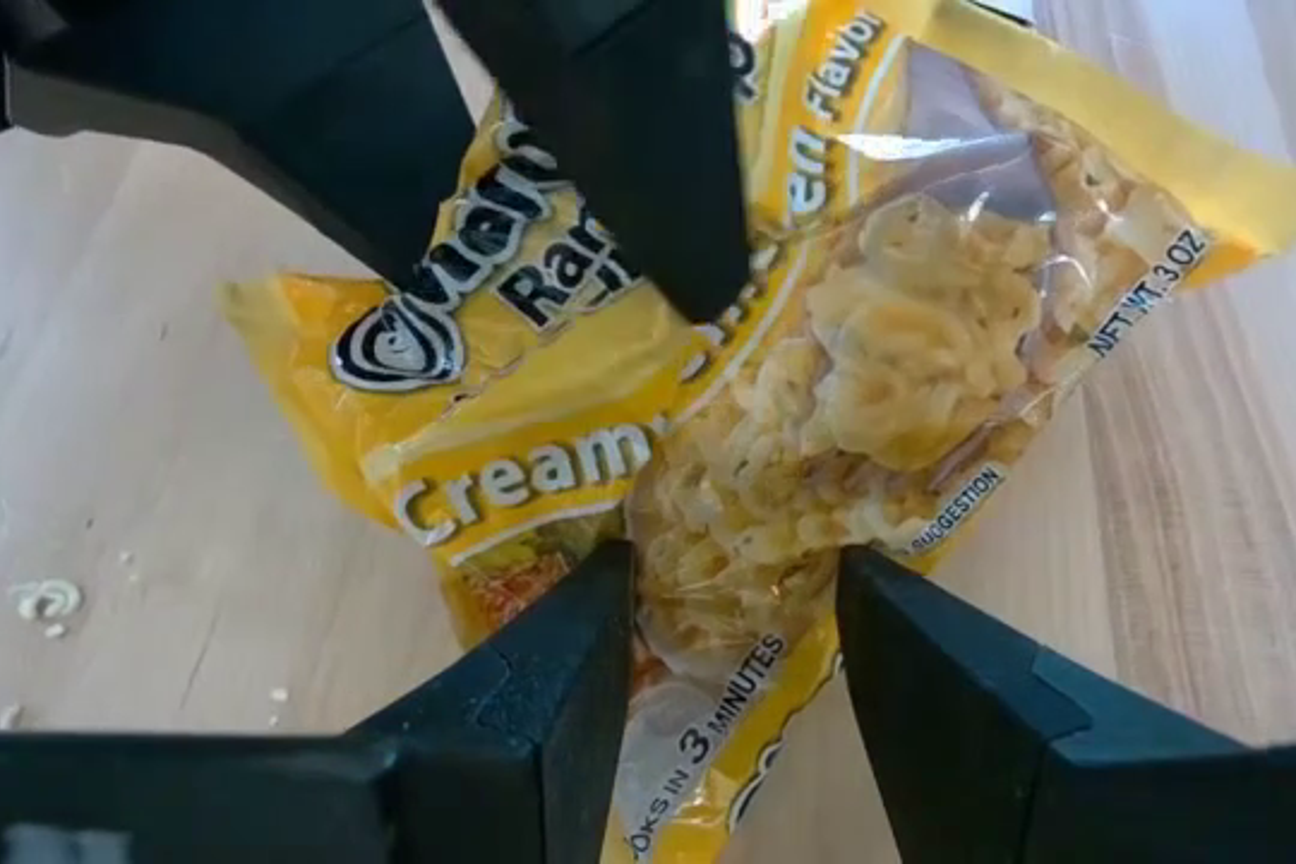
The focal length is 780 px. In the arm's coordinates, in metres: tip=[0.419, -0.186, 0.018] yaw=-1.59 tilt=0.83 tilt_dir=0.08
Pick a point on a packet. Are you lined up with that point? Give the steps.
Packet: at (992, 205)
Where the gripper would land if lowered straight down: (731, 575)
Offset right in the image ≈ 0.034 m
Offset up in the image ≈ 0.036 m
Image right, in the arm's axes = (cos(yaw), sin(yaw)) = (cos(-1.59), sin(-1.59)) = (-0.019, -1.000)
Image up, in the arm's axes = (-sin(yaw), cos(yaw)) = (1.000, -0.019)
Move = offset right × image right + offset up × image up = 0.034 × (-0.019, -1.000) + 0.036 × (1.000, -0.019) = (0.035, -0.035) m
Target = tip + move = (0.419, -0.186) + (0.035, -0.035) = (0.454, -0.221) m
Length of the move = √(0.035² + (-0.035)²) = 0.049 m
Lined up (within 0.02 m)? 0.049 ≥ 0.02, so no
